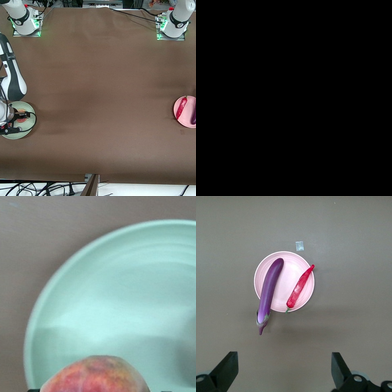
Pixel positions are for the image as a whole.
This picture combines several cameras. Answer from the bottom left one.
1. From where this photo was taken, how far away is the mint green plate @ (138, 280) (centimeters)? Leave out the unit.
21
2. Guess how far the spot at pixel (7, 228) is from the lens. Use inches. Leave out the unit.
8
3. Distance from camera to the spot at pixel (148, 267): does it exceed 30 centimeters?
no
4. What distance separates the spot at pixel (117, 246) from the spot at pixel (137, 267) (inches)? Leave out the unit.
1
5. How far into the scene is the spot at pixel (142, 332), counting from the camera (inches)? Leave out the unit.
9
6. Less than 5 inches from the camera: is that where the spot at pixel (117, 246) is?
no
